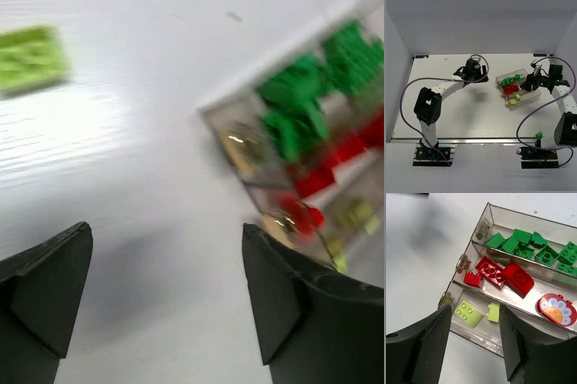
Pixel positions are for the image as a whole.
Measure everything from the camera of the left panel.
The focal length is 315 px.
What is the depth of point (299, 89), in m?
0.255
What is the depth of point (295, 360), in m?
0.081
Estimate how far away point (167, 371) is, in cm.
27.8
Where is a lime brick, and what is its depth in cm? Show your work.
Pixel: (23, 58)
Endpoints: (14, 30), (29, 91)
Size in pixels = √((29 - 14)² + (91 - 30)²) = 63 px
Physical size ≈ 3.9 cm
Depth = focal length × physical size / size in pixels = 315 × 3.9 / 63 = 19.5 cm
